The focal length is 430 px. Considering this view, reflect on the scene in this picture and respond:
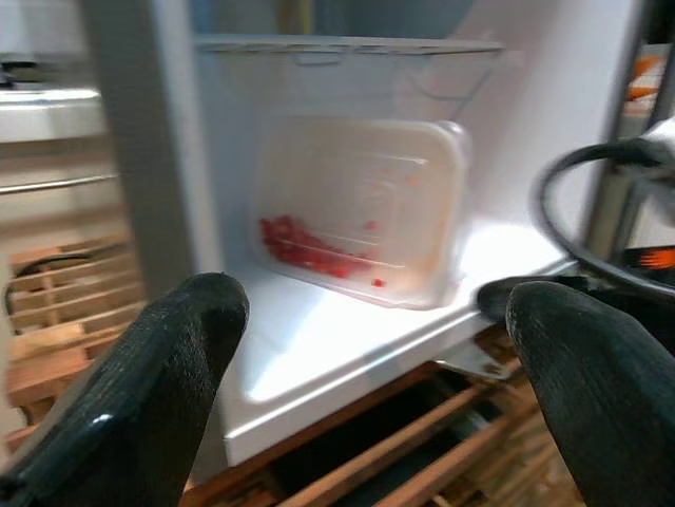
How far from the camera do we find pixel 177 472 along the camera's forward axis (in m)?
0.070

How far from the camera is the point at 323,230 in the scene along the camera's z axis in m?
0.359

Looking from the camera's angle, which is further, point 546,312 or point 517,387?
point 517,387

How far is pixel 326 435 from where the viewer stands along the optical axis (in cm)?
28.2

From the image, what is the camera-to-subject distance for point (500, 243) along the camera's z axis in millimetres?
423

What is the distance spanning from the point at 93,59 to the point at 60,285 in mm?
401

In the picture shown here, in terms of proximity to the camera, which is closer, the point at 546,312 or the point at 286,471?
the point at 546,312

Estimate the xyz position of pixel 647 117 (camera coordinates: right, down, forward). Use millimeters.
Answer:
(245, -110, 343)

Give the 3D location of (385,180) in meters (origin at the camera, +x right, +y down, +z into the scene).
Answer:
(0.032, -0.056, 0.326)

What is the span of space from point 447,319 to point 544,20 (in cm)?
28.3

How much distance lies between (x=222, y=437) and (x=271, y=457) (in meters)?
0.048

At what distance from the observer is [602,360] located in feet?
0.220

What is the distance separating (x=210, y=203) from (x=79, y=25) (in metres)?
0.073

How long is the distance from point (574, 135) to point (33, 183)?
1.888 feet

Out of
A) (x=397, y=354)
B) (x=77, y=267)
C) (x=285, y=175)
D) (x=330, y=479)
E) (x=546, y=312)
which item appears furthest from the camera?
(x=77, y=267)

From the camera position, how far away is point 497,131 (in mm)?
440

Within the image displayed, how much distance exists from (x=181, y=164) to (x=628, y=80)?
0.364 metres

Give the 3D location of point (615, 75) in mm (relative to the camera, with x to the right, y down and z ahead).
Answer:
(222, -146, 347)

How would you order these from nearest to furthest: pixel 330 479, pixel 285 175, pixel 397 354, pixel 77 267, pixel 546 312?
pixel 546 312 < pixel 330 479 < pixel 397 354 < pixel 285 175 < pixel 77 267

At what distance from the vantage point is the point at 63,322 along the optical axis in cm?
38.1

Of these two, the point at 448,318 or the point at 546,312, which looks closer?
the point at 546,312

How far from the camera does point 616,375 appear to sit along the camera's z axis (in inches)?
2.52

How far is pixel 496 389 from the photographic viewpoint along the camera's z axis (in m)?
0.300
